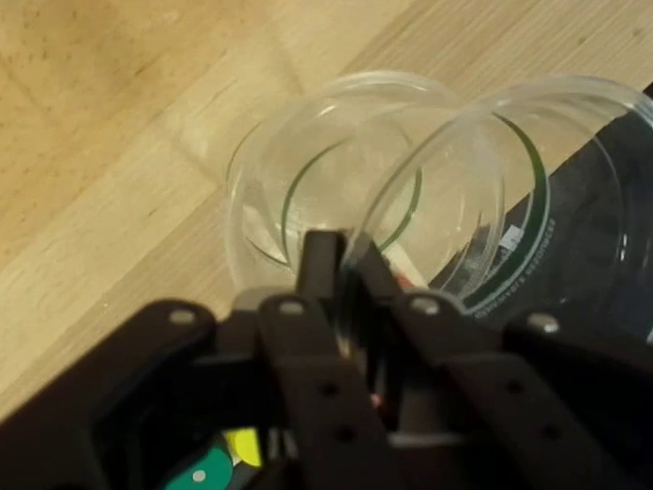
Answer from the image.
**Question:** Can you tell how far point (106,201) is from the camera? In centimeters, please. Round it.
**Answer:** Point (106,201) sits about 30 centimetres away.

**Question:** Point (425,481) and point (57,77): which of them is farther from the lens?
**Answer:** The more distant is point (57,77).

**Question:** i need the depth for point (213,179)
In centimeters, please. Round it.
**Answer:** It's roughly 31 centimetres from the lens.

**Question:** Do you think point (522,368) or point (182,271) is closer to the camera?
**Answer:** Point (522,368), it seems.

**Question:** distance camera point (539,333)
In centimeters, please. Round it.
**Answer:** 13 centimetres from the camera.

